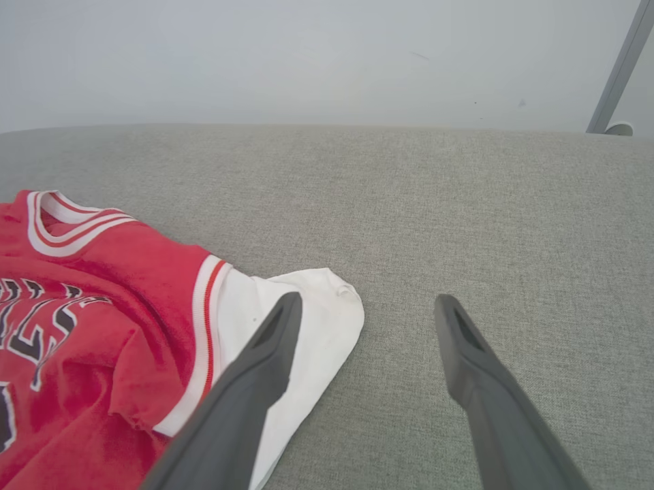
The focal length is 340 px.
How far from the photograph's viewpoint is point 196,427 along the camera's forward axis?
65mm

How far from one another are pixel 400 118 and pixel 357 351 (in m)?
0.415

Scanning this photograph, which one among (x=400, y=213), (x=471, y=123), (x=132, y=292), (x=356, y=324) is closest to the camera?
(x=356, y=324)

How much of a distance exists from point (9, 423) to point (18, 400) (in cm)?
1.3

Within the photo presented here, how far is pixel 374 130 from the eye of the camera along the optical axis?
0.367 metres

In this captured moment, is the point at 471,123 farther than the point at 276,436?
Yes

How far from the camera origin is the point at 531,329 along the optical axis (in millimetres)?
190

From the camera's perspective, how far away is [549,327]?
7.44 inches

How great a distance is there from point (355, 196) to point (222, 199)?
0.118 metres

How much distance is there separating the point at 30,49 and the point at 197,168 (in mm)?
468

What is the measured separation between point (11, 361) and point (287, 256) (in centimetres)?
17.1

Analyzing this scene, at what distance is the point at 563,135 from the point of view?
1.032ft

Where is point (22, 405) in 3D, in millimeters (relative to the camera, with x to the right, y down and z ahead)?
(-164, 87, 192)

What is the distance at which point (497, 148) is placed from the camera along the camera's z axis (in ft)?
1.030

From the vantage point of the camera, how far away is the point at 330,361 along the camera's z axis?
18.7 centimetres

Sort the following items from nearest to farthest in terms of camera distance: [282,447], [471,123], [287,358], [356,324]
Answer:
[287,358] < [282,447] < [356,324] < [471,123]

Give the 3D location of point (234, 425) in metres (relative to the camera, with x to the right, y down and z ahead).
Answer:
(-0.018, 0.036, 0.068)

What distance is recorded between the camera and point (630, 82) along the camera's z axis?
446 mm

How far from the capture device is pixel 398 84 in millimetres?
471

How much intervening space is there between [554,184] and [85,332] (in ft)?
1.119

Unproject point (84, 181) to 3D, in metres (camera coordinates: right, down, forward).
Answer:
(-0.249, -0.066, 0.370)

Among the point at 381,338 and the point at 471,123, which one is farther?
the point at 471,123

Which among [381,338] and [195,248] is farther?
[195,248]
